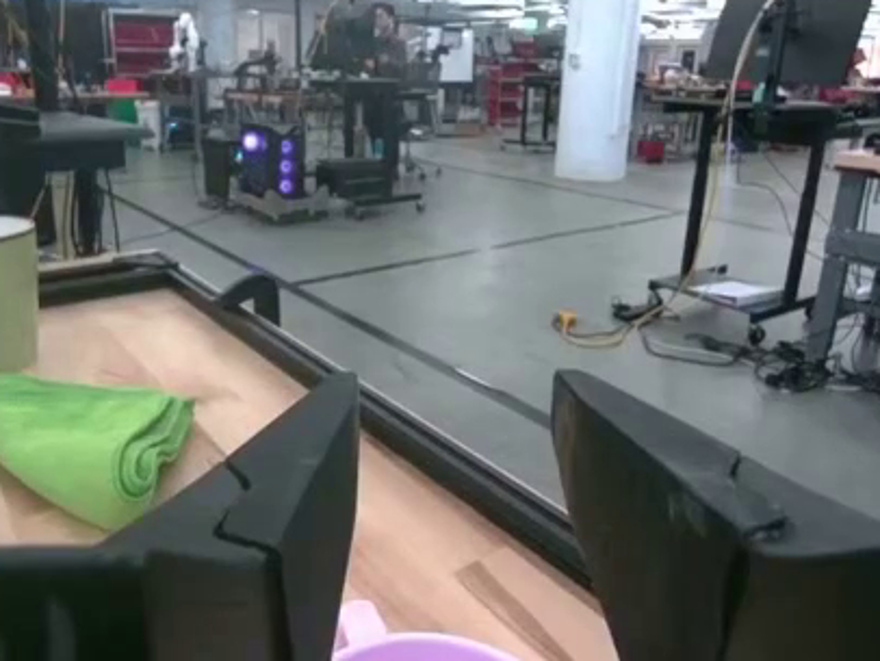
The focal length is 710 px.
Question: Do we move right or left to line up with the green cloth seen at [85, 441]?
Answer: left

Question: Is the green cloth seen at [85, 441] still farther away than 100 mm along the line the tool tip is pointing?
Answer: yep

